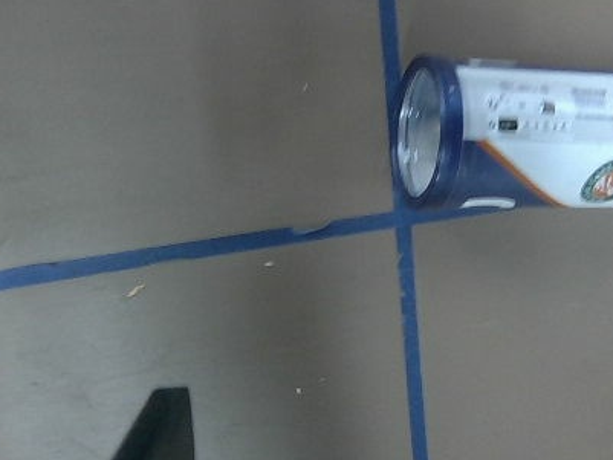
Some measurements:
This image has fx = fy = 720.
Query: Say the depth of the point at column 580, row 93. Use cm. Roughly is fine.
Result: From where the picture was taken, the point at column 580, row 93 is about 35 cm away.
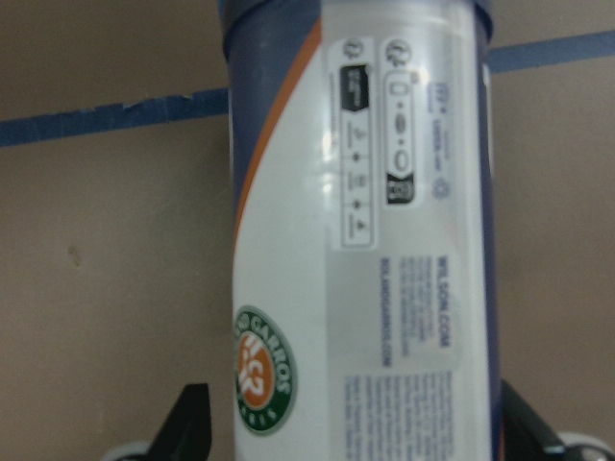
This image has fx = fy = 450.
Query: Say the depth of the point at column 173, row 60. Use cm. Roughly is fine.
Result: From where the picture was taken, the point at column 173, row 60 is about 18 cm away.
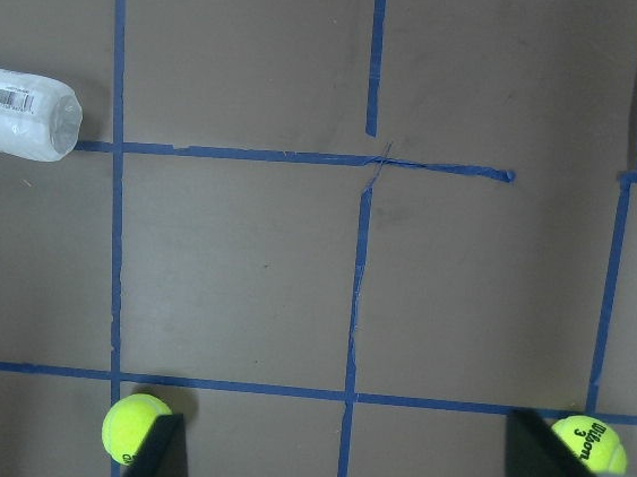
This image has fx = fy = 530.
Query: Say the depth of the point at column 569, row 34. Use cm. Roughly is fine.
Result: From where the picture was taken, the point at column 569, row 34 is about 49 cm away.
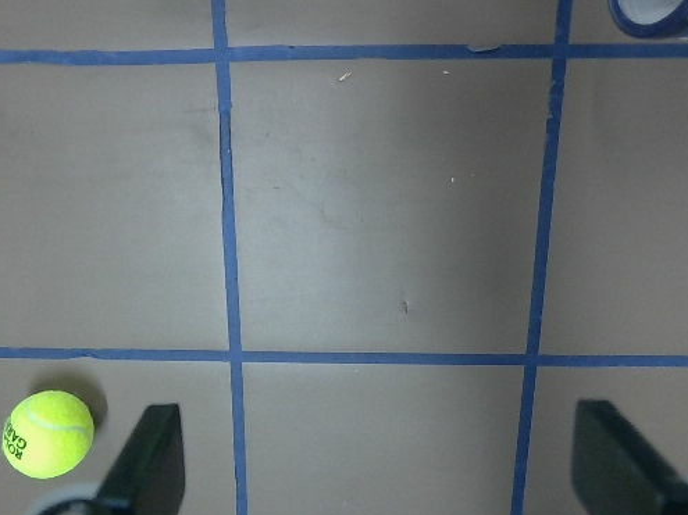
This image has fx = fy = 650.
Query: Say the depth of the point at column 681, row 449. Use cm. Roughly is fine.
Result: From where the picture was taken, the point at column 681, row 449 is about 55 cm away.
